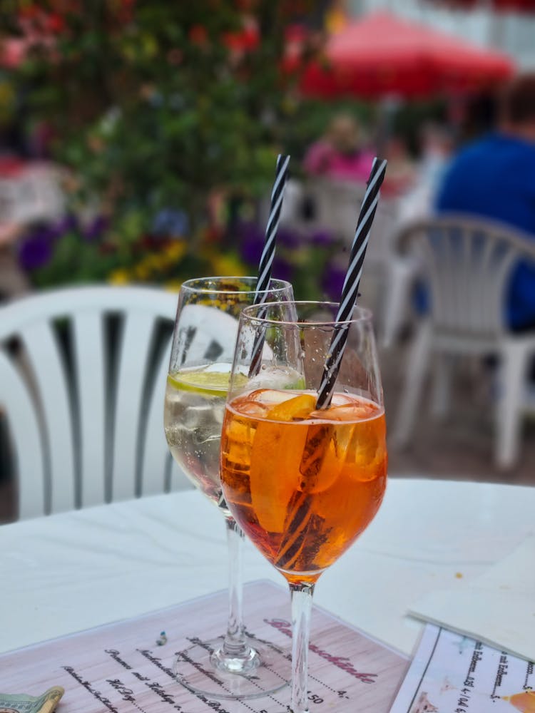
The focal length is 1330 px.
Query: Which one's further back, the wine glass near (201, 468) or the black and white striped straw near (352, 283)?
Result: the wine glass
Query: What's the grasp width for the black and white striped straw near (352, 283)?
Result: 0.7 centimeters
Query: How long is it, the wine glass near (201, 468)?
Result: 22.0 centimeters
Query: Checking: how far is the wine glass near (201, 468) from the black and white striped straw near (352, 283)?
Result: 15.0 centimeters
